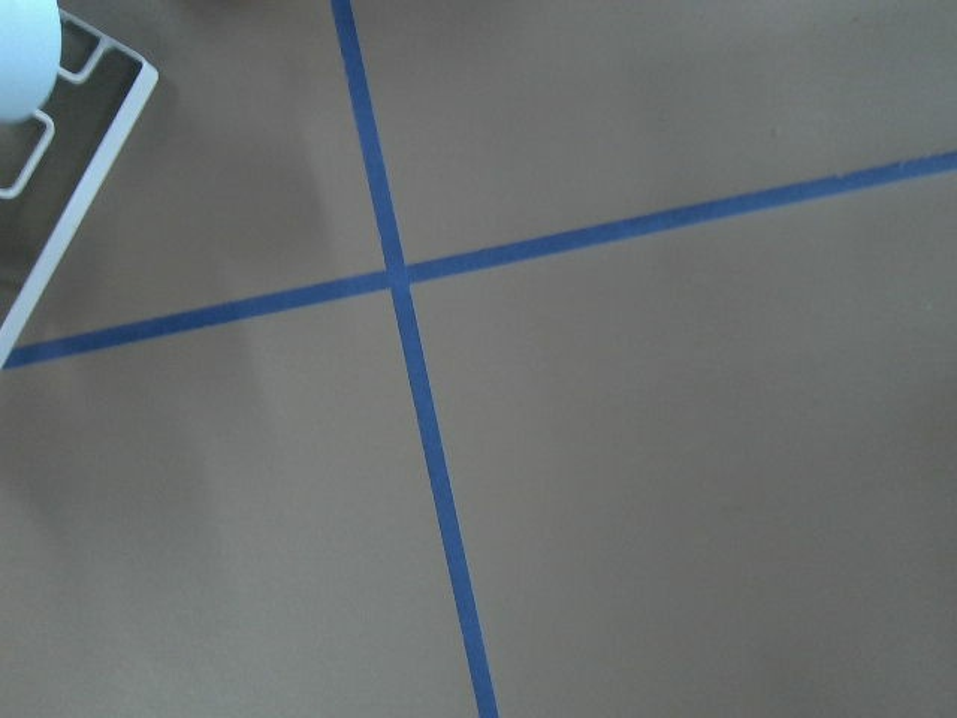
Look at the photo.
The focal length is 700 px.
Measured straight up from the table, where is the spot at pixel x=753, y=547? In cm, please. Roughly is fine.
0 centimeters
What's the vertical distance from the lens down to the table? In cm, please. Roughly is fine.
36 centimeters
